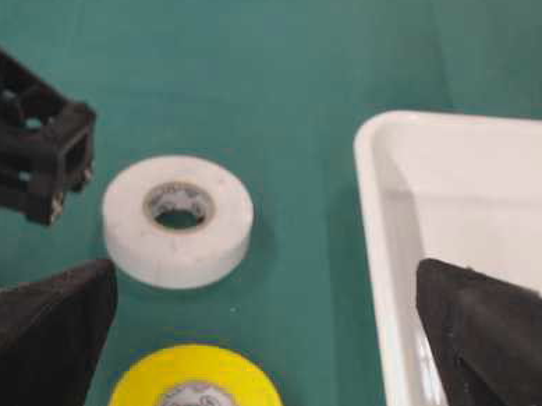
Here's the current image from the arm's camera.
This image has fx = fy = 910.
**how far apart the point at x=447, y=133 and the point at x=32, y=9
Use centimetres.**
27.1

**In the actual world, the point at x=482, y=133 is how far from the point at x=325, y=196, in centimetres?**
9.0

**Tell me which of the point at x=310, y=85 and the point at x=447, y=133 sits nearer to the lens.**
point at x=447, y=133

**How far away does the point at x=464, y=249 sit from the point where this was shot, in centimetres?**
47.1

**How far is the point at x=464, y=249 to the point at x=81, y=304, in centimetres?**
35.9

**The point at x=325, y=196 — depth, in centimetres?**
48.7

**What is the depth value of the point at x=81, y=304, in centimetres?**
13.6

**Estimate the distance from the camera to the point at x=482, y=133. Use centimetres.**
48.2

